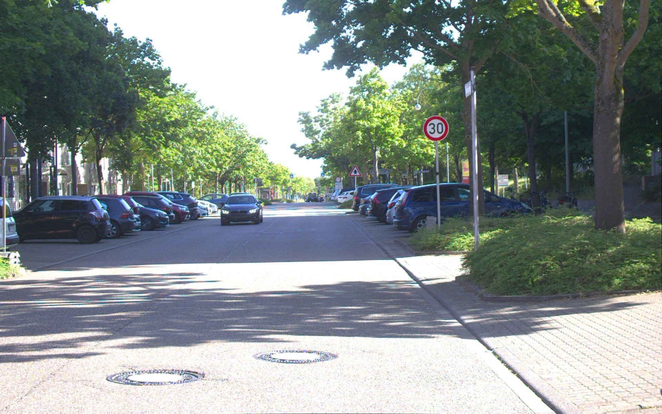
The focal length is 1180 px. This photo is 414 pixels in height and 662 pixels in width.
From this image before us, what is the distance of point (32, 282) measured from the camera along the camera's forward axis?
21.3m

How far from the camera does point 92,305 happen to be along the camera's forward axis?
53.1 feet

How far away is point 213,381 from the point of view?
31.8ft

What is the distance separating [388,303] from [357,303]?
1.44ft

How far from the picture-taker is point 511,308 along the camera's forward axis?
14757 millimetres

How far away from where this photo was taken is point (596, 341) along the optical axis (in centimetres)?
1140

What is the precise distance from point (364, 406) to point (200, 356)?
2844 millimetres

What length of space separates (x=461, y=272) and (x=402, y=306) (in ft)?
17.7

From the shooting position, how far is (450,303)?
52.7ft

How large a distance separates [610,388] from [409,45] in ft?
73.1

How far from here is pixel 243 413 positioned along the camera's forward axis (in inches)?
326

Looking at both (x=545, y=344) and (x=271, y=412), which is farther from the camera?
(x=545, y=344)

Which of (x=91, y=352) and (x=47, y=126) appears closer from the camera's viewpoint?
(x=91, y=352)

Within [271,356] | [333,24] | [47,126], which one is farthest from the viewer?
[47,126]

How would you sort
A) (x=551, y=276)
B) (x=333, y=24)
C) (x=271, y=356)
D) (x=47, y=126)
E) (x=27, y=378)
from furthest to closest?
1. (x=47, y=126)
2. (x=333, y=24)
3. (x=551, y=276)
4. (x=271, y=356)
5. (x=27, y=378)

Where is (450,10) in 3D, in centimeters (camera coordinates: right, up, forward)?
(314, 495, 3060)

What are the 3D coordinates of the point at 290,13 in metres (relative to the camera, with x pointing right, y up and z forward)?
(-1.00, 4.86, 30.62)

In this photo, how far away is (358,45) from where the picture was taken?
1208 inches

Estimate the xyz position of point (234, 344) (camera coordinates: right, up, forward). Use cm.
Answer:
(-94, -141, 1187)

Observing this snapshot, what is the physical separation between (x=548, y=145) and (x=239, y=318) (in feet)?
143

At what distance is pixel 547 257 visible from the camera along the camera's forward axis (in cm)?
1549

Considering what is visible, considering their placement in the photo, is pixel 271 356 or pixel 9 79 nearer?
pixel 271 356

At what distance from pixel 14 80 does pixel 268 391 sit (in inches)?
900
